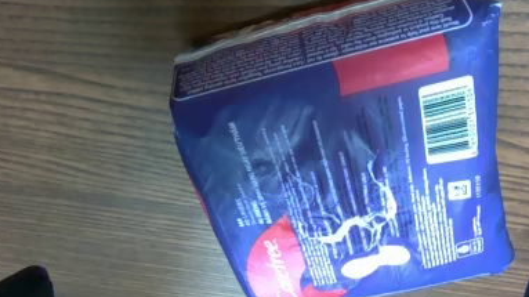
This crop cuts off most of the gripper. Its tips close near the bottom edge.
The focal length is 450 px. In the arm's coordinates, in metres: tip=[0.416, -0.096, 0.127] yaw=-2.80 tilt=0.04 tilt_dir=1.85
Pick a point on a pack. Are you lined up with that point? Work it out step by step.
Pack: pixel (334, 102)
Spot straight below the gripper: (277, 129)
Error right in the image ≈ 0.020 m
Error up in the image ≈ 0.011 m
Image right, in the arm's axes = (cos(yaw), sin(yaw)) = (cos(-2.80), sin(-2.80)) = (-0.942, -0.335)
Image up, in the arm's axes = (-sin(yaw), cos(yaw)) = (0.335, -0.942)
Move = error right × image right + error up × image up = 0.020 × (-0.942, -0.335) + 0.011 × (0.335, -0.942) = (-0.015, -0.017) m
Goal = tip + move = (0.416, -0.096) + (-0.015, -0.017) = (0.401, -0.113) m
Length of the move = √((-0.015)² + (-0.017)²) = 0.023 m
Lined up (within 0.02 m)? 0.023 ≥ 0.02, so no
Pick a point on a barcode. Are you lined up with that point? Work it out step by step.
Barcode: pixel (445, 97)
Spot straight below the gripper: (277, 129)
Error right in the image ≈ 0.058 m
Error up in the image ≈ 0.013 m
Image right, in the arm's axes = (cos(yaw), sin(yaw)) = (cos(-2.80), sin(-2.80)) = (-0.942, -0.335)
Image up, in the arm's axes = (-sin(yaw), cos(yaw)) = (0.335, -0.942)
Move = error right × image right + error up × image up = 0.058 × (-0.942, -0.335) + 0.013 × (0.335, -0.942) = (-0.050, -0.032) m
Goal = tip + move = (0.416, -0.096) + (-0.050, -0.032) = (0.366, -0.128) m
Length of the move = √((-0.050)² + (-0.032)²) = 0.059 m
Lined up (within 0.02 m)? 0.059 ≥ 0.02, so no
